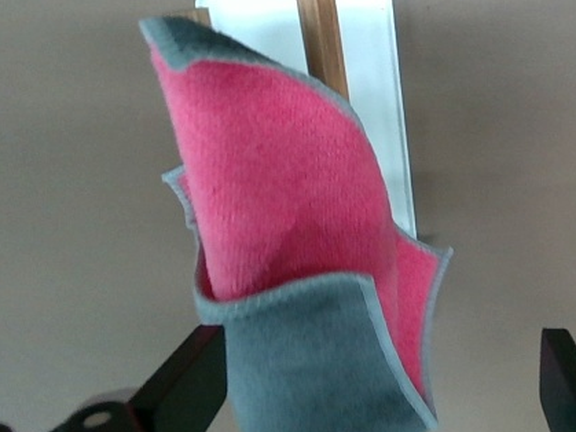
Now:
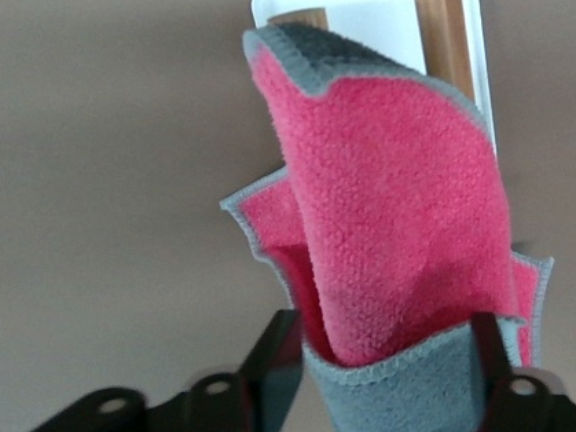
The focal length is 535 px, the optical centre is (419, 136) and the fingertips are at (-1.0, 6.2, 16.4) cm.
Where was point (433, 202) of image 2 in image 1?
[304, 174]
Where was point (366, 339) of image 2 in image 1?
[234, 279]
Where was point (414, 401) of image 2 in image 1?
[274, 338]
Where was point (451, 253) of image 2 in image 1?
[319, 219]
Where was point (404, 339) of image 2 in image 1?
[268, 283]
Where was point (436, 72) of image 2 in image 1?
[312, 68]
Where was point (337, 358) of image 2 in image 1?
[212, 294]
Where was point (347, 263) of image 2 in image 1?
[217, 212]
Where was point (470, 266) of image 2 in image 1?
[338, 232]
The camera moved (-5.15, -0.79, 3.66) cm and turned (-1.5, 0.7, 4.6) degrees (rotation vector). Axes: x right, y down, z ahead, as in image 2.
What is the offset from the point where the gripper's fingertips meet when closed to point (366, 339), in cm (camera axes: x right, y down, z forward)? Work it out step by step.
Match in image 1: (234, 279)
Lens distortion: small
With the camera's turn undone = (234, 279) rotated by (1.5, -0.7, -4.6) degrees = (239, 279)
Disparity in x = 239 - 366 = -127 px
Pixels from centre = 239 - 419 = -180 px
Depth = (focal length * move right - pixels from centre * move ahead) / disparity = (535 * (-5.15) - (-180) * 3.66) / (-127) = (-2755.25 - (-658.8)) / (-127) = -2096.45 / (-127) = 16.5 cm
Right of the camera = (x - centre x) * depth / focal length = (366 - 419) * 16.5 / 535 = -1.6 cm
Down from the camera = (y - centre y) * depth / focal length = (339 - 136) * 16.5 / 535 = 6.3 cm
Offset = (right, down, depth) - fingertips = (-1.6, 6.3, 16.5) - (-1.0, 6.2, 16.4) = (-0.6, 0.1, 0.1) cm
If I closed now, would that point be between the fingertips? yes
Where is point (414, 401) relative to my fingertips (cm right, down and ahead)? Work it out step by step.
Match in image 1: (274, 338)
Lens distortion: small
With the camera's turn undone = (274, 338) rotated by (1.5, -0.7, -4.6) degrees = (284, 334)
Disparity in x = 284 - 414 = -130 px
Pixels from centre = 284 - 419 = -135 px
Depth = (focal length * move right - pixels from centre * move ahead) / disparity = (535 * (-5.15) - (-135) * 3.66) / (-130) = (-2755.25 - (-494.1)) / (-130) = -2261.15 / (-130) = 17.4 cm
Right of the camera = (x - centre x) * depth / focal length = (414 - 419) * 17.4 / 535 = -0.2 cm
Down from the camera = (y - centre y) * depth / focal length = (401 - 136) * 17.4 / 535 = 8.6 cm
Offset = (right, down, depth) - fingertips = (-0.2, 8.6, 17.4) - (-1.0, 6.2, 16.4) = (0.8, 2.4, 1.0) cm
If I closed now, would that point be between the fingertips? no
